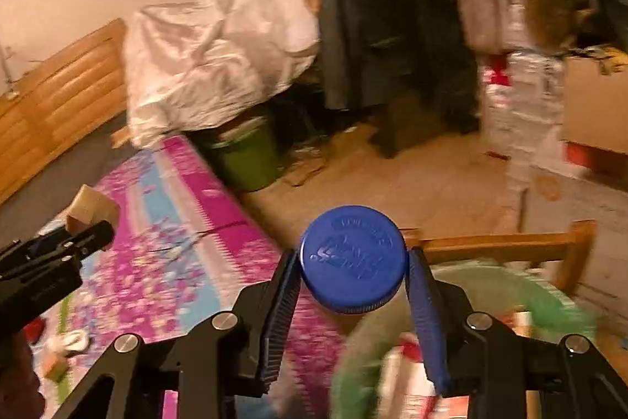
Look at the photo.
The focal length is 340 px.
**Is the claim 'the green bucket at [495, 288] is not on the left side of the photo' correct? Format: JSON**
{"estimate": "yes"}

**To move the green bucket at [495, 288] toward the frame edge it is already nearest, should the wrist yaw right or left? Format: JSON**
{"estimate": "left"}

